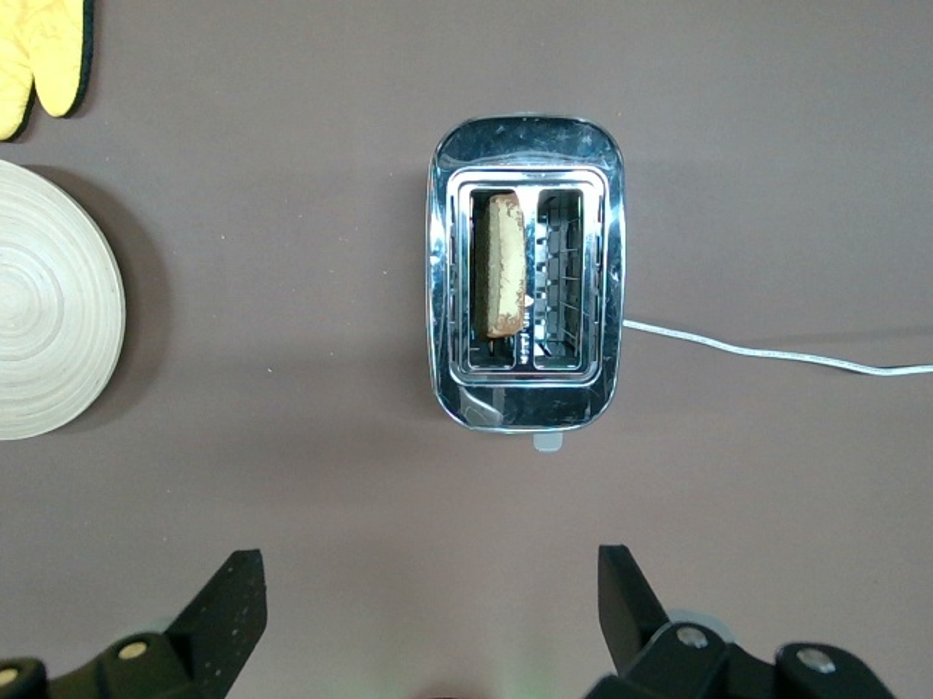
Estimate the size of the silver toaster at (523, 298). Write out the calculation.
Real span: about 24.6 cm
Edges: (521, 431), (528, 115)
Span in pixels = sqrt((528 - 521)^2 + (431 - 115)^2) = 316 px
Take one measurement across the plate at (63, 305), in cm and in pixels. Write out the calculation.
Real span: about 25.0 cm
Edges: (62, 192), (62, 424)
Span in pixels = 424 - 192 = 232 px
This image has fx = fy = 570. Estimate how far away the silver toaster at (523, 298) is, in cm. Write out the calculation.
Depth = focal length * real span / span in pixels = 570 * 24.6 / 316 = 44.4 cm
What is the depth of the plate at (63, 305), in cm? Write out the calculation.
Depth = focal length * real span / span in pixels = 570 * 25.0 / 232 = 61.4 cm
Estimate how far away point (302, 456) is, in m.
0.657
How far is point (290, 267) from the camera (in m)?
0.624
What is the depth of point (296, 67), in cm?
59.2
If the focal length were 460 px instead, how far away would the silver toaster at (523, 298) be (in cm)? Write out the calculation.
Depth = focal length * real span / span in pixels = 460 * 24.6 / 316 = 35.8 cm
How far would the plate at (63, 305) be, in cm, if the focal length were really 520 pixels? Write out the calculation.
Depth = focal length * real span / span in pixels = 520 * 25.0 / 232 = 56.0 cm
